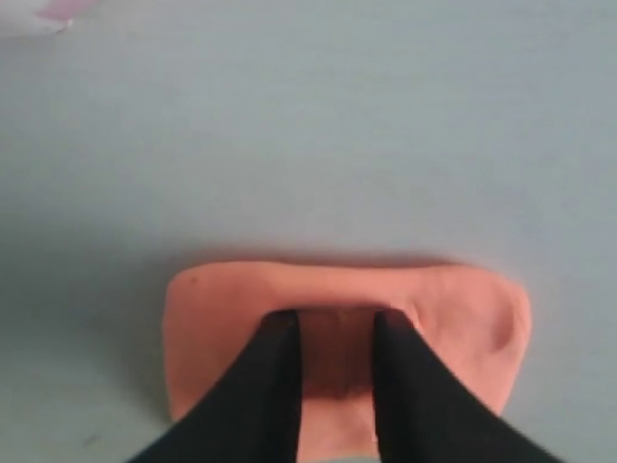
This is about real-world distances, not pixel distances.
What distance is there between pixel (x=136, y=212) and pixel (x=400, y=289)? They're about 6.0 cm apart.
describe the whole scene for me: a soft-looking orange-pink piece, probably cloth, lies on a plain grey surface, with two dark gripper fingers reaching over it from the bottom. part of a white and pink object peeks in at the top left corner. the picture is a bit blurry.
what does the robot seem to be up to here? it looks like it's working with a piece of cloth on a flat surface, maybe picking it up or folding it.
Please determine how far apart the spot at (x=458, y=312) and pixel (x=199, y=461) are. It's about 6.8 cm.
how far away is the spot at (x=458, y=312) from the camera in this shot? It's roughly 12.1 cm from the lens.
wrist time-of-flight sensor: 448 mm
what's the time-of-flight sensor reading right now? the time-of-flight sensor reads 448 mm.
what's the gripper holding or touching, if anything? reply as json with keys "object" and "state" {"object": "orange-pink cloth-like item", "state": "at the fingers, but unclear if gripped"}
